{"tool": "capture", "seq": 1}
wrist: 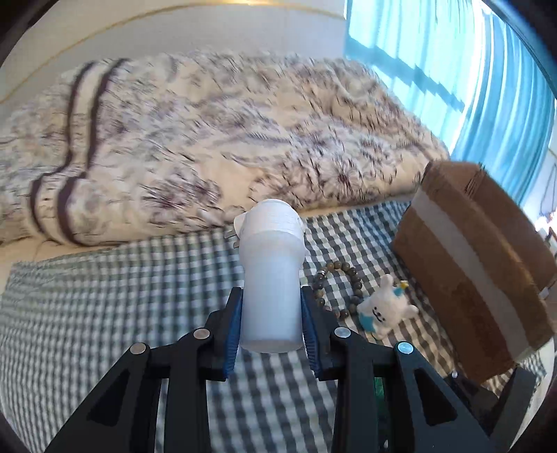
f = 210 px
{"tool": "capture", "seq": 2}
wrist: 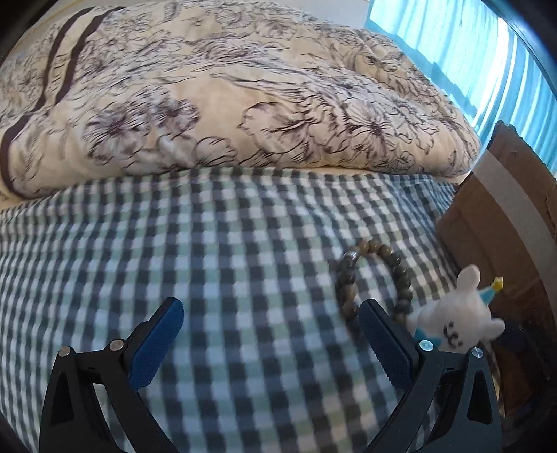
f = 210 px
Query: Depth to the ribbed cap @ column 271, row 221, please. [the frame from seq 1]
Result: Depth: 12.6 cm.
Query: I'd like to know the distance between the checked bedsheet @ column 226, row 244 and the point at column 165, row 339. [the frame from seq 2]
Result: Close to 7.9 cm.
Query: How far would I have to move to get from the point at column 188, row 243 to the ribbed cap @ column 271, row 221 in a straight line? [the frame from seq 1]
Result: I'd say 20.1 cm.
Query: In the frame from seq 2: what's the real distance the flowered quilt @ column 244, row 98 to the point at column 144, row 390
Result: My estimate is 23.4 cm.
